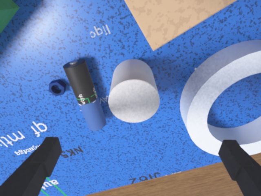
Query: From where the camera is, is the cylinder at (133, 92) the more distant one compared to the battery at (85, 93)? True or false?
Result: False.
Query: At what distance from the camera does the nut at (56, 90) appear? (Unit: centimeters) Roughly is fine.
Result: Maybe 16 cm.
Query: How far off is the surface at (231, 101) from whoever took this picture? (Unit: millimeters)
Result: About 169 mm.
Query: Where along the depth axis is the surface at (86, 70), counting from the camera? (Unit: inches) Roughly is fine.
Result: About 5 in.
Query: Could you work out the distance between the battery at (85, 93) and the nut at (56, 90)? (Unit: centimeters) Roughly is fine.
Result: Close to 3 cm.
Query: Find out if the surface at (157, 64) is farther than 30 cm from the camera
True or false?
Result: False.
